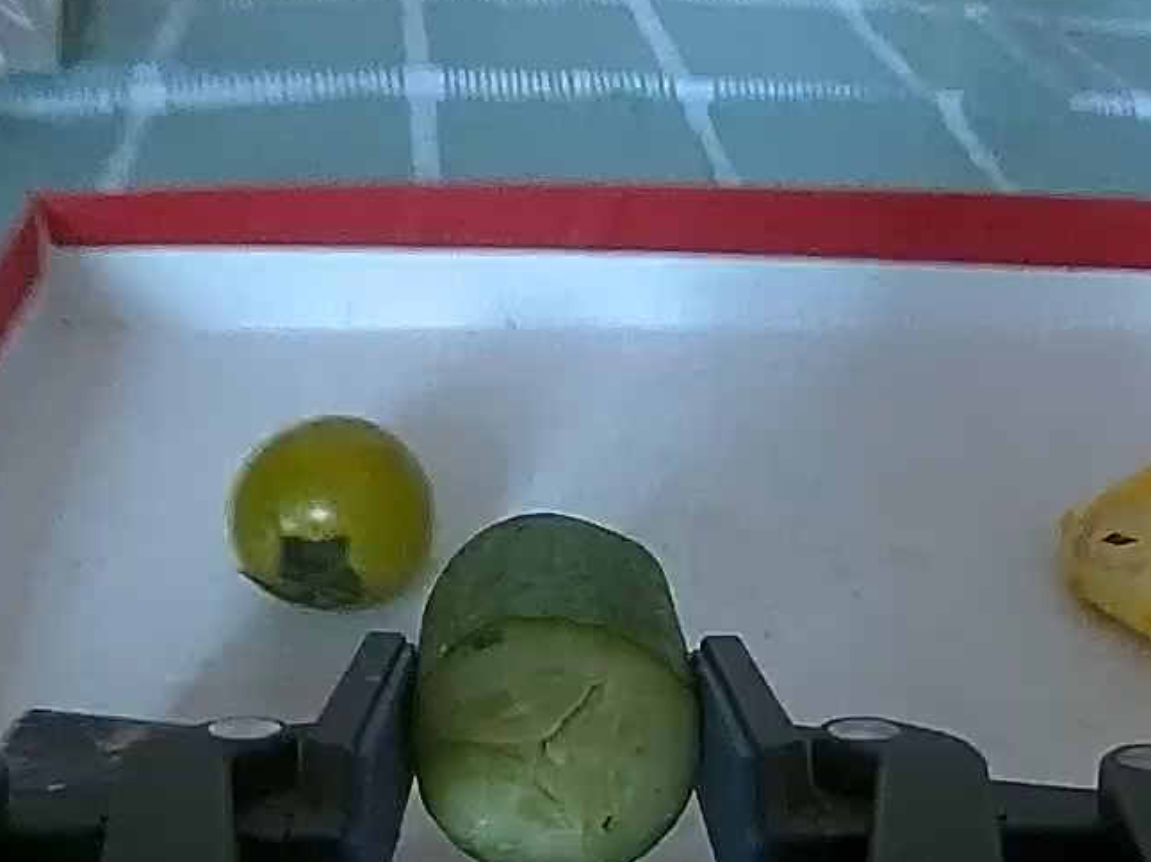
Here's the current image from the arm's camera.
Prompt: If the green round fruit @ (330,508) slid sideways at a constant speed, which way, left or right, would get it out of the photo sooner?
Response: left

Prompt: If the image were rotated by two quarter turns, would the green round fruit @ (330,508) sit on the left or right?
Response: right

